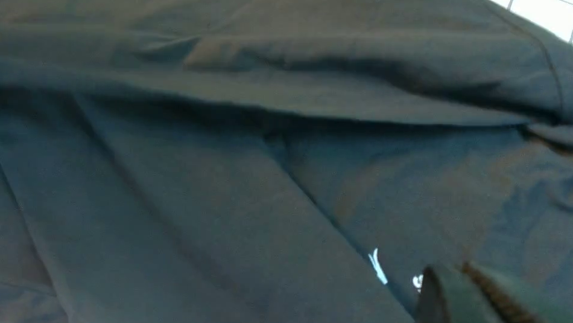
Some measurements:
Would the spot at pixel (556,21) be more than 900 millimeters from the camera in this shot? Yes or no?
no

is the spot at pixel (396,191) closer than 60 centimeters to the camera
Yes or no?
yes

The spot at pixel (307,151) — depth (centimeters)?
The camera is 35.6 centimeters from the spot at pixel (307,151).

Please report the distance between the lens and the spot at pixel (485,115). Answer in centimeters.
36.7 centimeters, roughly.

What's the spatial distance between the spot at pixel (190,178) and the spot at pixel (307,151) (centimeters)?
7.7 centimeters or so.

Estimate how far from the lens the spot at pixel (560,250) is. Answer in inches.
Close to 13.6 inches.

